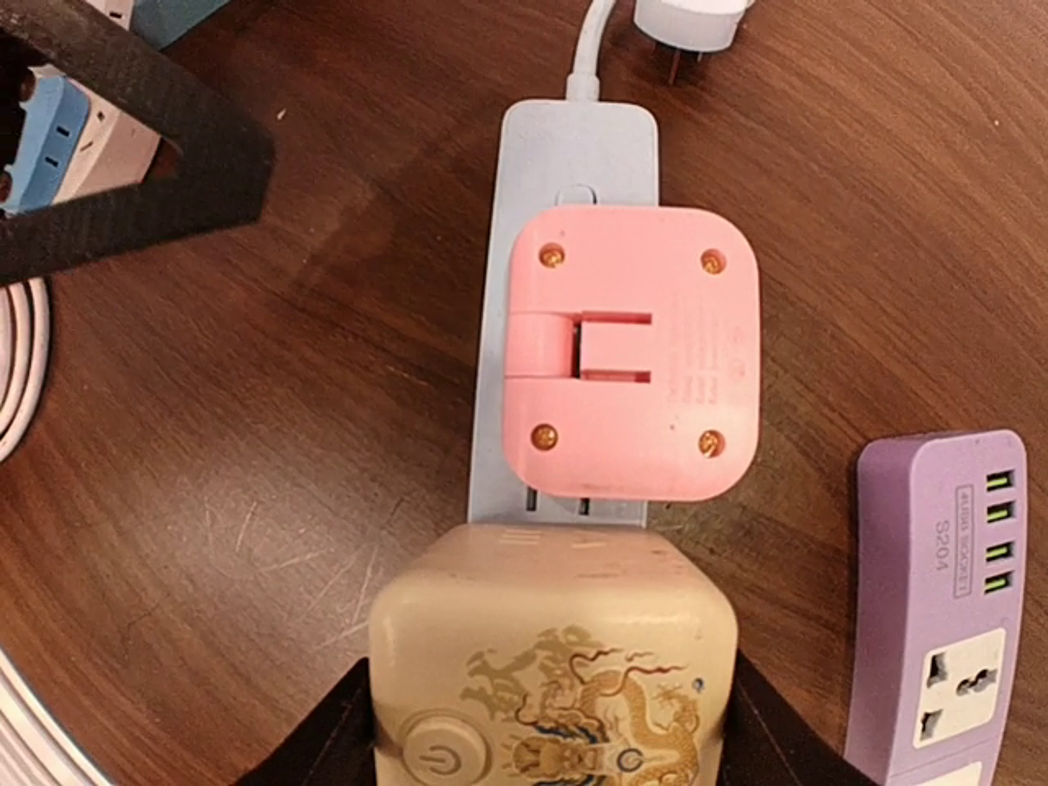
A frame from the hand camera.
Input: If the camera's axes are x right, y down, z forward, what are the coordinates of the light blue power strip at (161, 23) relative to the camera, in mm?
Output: (-170, -167, 176)
